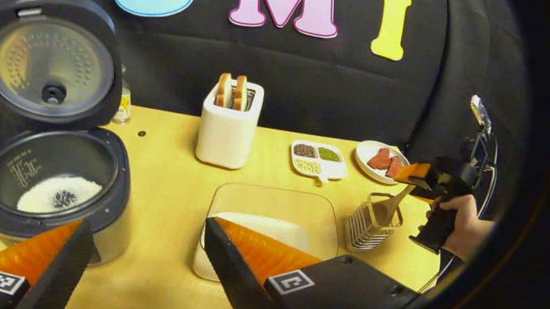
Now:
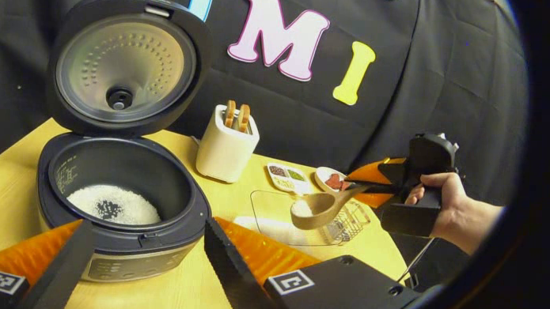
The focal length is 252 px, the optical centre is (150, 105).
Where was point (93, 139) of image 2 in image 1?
[39, 135]
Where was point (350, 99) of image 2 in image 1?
[395, 53]
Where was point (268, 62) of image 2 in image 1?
[280, 22]
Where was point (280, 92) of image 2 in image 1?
[304, 54]
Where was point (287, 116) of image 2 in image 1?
[320, 82]
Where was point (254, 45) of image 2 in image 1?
[258, 6]
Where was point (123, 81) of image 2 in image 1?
[51, 78]
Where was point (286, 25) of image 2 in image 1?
out of view
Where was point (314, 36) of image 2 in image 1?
out of view
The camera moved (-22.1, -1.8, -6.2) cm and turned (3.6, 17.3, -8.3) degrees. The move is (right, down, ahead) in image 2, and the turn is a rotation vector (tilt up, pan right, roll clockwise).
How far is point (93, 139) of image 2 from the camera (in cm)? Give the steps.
In image 1: (39, 135)
Lens distortion: too large to triangulate
Depth ≈ 40.4 cm
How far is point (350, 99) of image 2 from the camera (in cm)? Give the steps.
In image 1: (395, 53)
Lens distortion: too large to triangulate
Depth ≈ 84.6 cm
